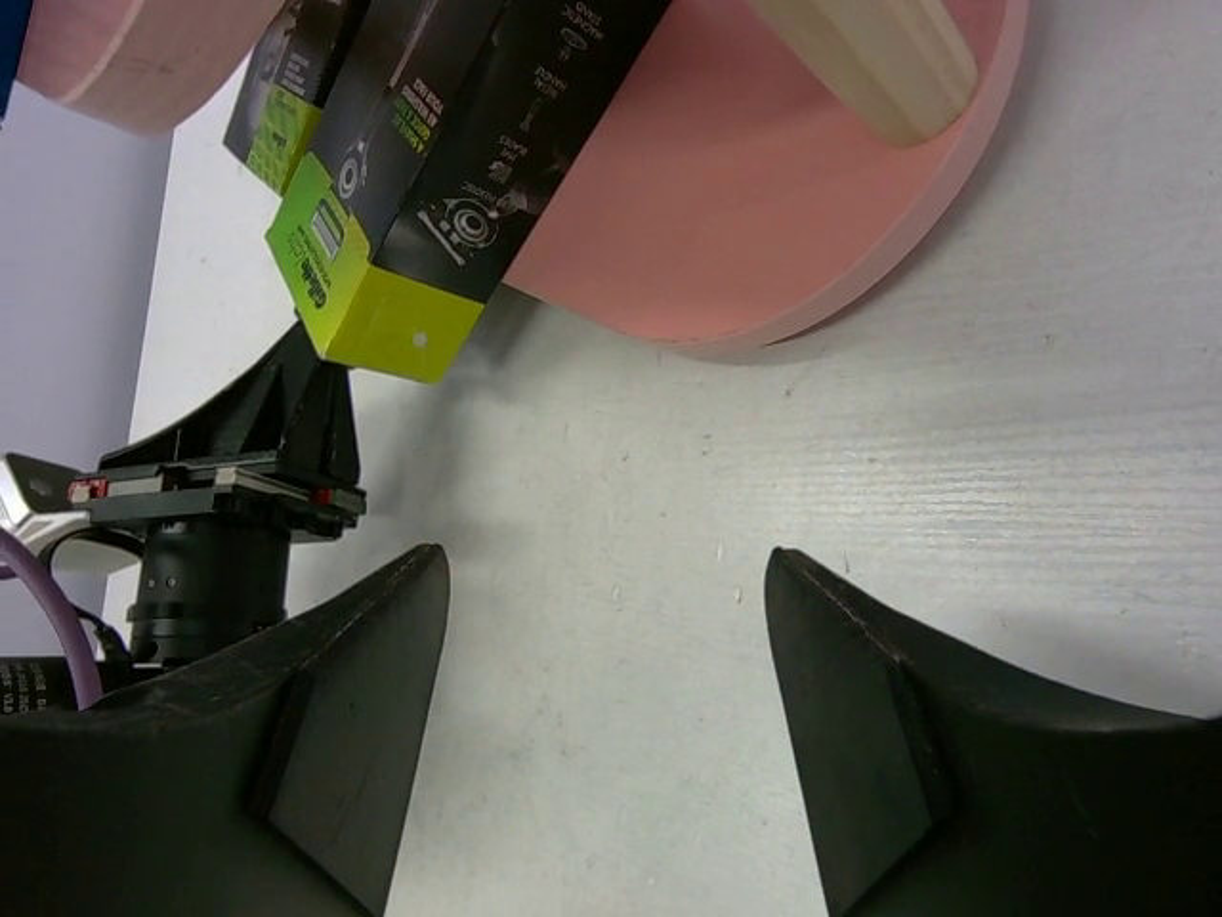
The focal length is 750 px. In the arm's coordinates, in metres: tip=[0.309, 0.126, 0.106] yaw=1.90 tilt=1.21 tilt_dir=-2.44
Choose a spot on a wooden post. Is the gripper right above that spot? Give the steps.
Wooden post: pixel (892, 58)
Going straight down, the gripper lands at: (837, 567)
Offset right in the image ≈ 0.050 m
Offset up in the image ≈ 0.110 m
Image right, in the arm's axes = (cos(yaw), sin(yaw)) = (cos(1.90), sin(1.90)) = (-0.323, 0.946)
Image up, in the arm's axes = (-sin(yaw), cos(yaw)) = (-0.946, -0.323)
Move = offset right × image right + offset up × image up = 0.050 × (-0.323, 0.946) + 0.110 × (-0.946, -0.323) = (-0.120, 0.012) m
Goal = tip + move = (0.309, 0.126) + (-0.120, 0.012) = (0.189, 0.138) m
Length of the move = √((-0.120)² + 0.012²) = 0.121 m
Lined up (within 0.02 m)? 0.121 ≥ 0.02, so no
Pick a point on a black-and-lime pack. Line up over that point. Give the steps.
Black-and-lime pack: pixel (464, 106)
Going straight down, the gripper lands at: (837, 567)
Offset right in the image ≈ -0.088 m
Offset up in the image ≈ 0.156 m
Image right, in the arm's axes = (cos(yaw), sin(yaw)) = (cos(1.90), sin(1.90)) = (-0.323, 0.946)
Image up, in the arm's axes = (-sin(yaw), cos(yaw)) = (-0.946, -0.323)
Move = offset right × image right + offset up × image up = -0.088 × (-0.323, 0.946) + 0.156 × (-0.946, -0.323) = (-0.119, -0.134) m
Goal = tip + move = (0.309, 0.126) + (-0.119, -0.134) = (0.190, -0.008) m
Length of the move = √((-0.119)² + (-0.134)²) = 0.179 m
Already lined up (within 0.02 m)? 0.179 ≥ 0.02, so no
